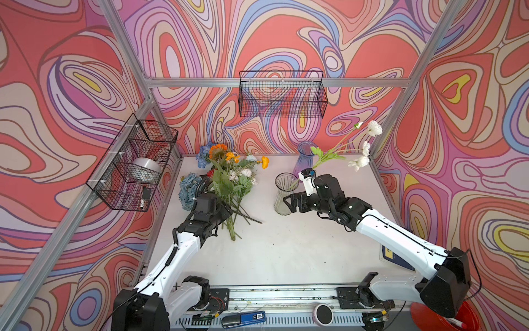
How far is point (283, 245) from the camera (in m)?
0.889
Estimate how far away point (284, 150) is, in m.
1.277
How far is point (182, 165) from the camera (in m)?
1.188
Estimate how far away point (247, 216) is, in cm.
92.7
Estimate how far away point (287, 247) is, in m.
0.882
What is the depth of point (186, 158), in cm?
124.6
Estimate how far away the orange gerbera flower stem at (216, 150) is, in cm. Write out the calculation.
Physical span: about 10.2 cm
Edge pixels: (209, 157), (223, 143)
Span in pixels = sqrt((223 - 209)^2 + (157 - 143)^2) = 20 px
Focal length: about 200 px
Depth = focal length * physical span / span in pixels = 200 * 10.2 / 20 = 102.0 cm
